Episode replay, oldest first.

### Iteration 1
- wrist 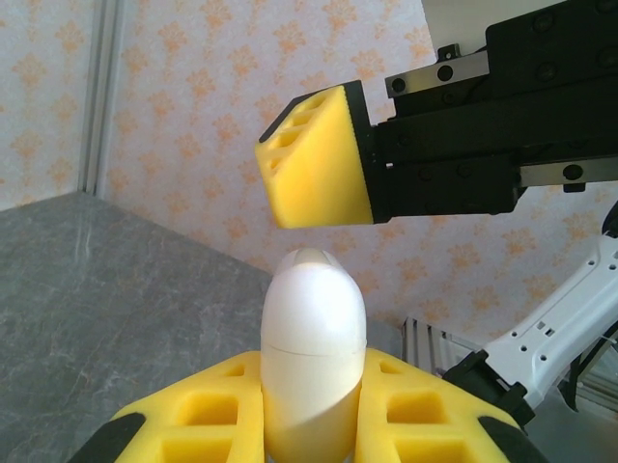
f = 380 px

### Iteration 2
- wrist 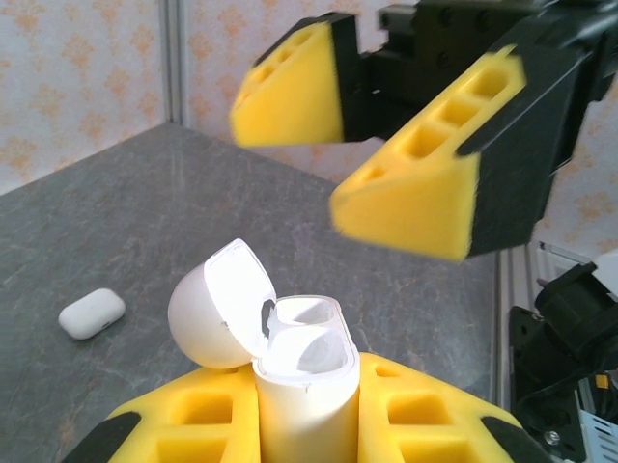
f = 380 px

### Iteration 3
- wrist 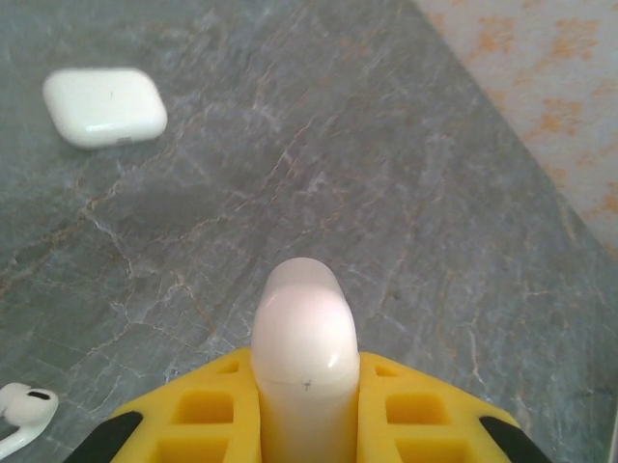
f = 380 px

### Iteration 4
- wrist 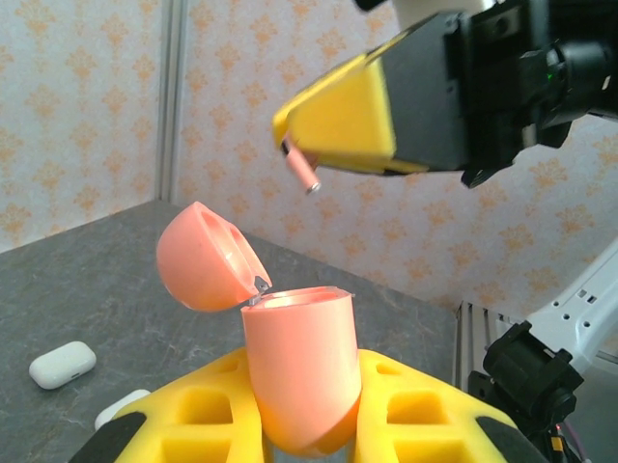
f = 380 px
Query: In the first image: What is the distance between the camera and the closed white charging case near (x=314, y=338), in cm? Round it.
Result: The closed white charging case near (x=314, y=338) sits about 7 centimetres away.
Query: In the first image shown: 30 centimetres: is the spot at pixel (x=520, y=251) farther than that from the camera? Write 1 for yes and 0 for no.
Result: 1
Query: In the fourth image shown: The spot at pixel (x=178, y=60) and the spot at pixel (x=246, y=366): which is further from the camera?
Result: The spot at pixel (x=178, y=60), I'd say.
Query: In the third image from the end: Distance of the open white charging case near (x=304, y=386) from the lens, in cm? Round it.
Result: The camera is 7 centimetres from the open white charging case near (x=304, y=386).
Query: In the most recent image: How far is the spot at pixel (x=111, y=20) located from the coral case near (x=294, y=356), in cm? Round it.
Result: My estimate is 80 centimetres.
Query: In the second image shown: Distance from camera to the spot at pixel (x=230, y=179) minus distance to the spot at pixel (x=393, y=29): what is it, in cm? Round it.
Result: The gap is 51 centimetres.
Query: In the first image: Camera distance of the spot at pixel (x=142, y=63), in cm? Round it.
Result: The camera is 72 centimetres from the spot at pixel (x=142, y=63).
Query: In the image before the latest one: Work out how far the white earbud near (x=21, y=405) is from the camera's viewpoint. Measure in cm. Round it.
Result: Close to 15 centimetres.
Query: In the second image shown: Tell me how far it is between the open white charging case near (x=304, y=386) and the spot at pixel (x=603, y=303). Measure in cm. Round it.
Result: About 41 centimetres.
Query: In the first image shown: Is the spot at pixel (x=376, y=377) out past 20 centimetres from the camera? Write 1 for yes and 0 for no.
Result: 0
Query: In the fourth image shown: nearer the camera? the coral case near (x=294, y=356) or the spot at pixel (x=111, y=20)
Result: The closer one is the coral case near (x=294, y=356).
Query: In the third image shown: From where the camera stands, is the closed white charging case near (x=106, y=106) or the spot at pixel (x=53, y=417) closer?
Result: That's the spot at pixel (x=53, y=417).
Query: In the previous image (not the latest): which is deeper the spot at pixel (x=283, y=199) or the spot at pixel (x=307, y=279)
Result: That would be the spot at pixel (x=283, y=199).
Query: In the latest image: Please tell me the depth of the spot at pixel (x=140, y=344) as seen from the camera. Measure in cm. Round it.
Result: Its depth is about 49 centimetres.
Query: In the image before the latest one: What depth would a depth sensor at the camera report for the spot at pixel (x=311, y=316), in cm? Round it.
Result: About 7 centimetres.
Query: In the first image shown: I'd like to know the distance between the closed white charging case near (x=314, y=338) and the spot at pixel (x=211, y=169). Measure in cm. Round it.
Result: Roughly 73 centimetres in a straight line.
